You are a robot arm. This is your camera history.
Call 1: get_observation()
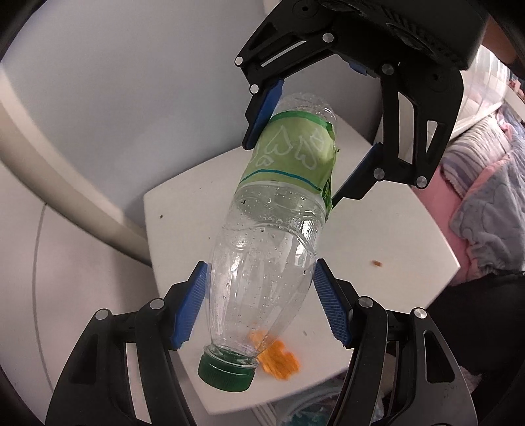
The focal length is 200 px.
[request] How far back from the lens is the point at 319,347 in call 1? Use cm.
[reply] around 19.5 cm
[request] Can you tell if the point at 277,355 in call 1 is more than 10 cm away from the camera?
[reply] yes
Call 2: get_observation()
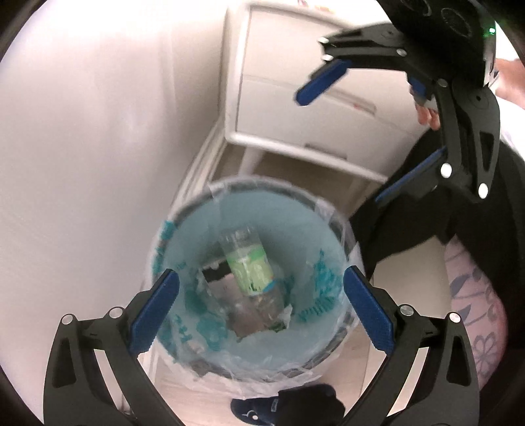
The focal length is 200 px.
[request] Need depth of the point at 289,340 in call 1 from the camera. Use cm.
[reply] around 20.5 cm
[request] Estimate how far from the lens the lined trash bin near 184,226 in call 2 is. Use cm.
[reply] around 24.9 cm
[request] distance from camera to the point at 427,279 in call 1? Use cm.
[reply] around 20.5 cm
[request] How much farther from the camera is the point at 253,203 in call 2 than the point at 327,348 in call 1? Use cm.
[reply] 8.8 cm
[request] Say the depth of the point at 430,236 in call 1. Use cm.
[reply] around 23.3 cm
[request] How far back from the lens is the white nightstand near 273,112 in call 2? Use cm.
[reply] around 31.3 cm
